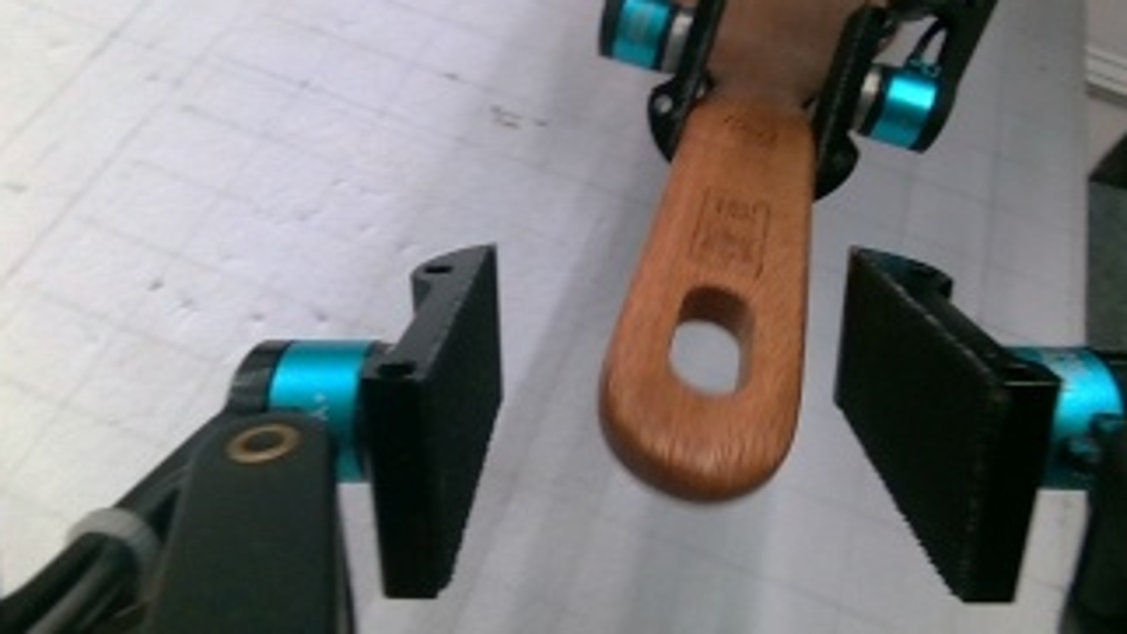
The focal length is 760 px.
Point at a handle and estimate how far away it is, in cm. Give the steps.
Pixel: (698, 443)
Endpoints: (632, 285), (801, 313)
Size in pixels = √((801 − 632)² + (313 − 285)²) = 171 px
Physical size ≈ 2.1 cm
Distance from the camera = focal length × physical size / size in pixels = 760 × 2.1 / 171 = 9.3 cm
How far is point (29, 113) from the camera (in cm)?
19.5
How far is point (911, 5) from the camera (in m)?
0.14
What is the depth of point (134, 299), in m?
0.17
